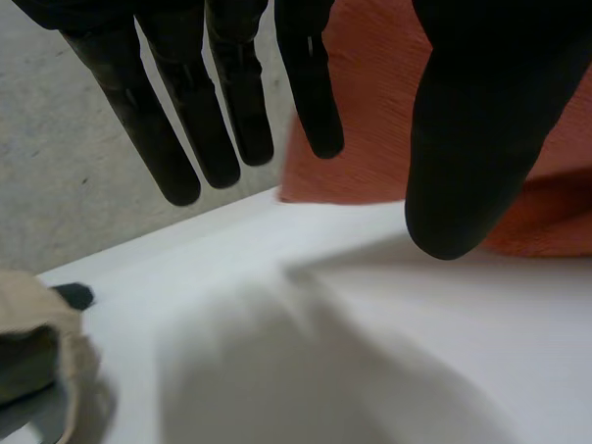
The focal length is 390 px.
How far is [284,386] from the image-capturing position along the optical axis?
0.165m

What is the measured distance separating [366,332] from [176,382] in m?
0.093

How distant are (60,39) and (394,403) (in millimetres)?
573

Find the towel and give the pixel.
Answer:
[356,164]

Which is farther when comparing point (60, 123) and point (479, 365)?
point (60, 123)

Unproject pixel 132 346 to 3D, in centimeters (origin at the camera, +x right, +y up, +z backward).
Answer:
(-9.5, -7.3, -22.3)

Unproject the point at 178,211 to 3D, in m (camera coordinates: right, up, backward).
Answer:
(-0.175, 0.016, -0.578)

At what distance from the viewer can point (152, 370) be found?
0.195 m

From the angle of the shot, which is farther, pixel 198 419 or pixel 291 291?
pixel 291 291

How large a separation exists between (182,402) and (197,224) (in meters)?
0.357

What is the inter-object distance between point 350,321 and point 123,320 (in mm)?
160

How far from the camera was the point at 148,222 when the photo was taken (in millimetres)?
566

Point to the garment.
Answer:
(23, 329)

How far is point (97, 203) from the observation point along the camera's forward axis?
1.769 ft

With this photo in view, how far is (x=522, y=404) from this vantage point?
0.135 meters

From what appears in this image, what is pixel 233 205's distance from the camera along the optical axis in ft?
1.895

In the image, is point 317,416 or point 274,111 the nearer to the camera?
point 317,416

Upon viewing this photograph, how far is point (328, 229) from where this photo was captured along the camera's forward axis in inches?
12.61

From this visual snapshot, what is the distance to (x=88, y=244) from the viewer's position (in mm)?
544
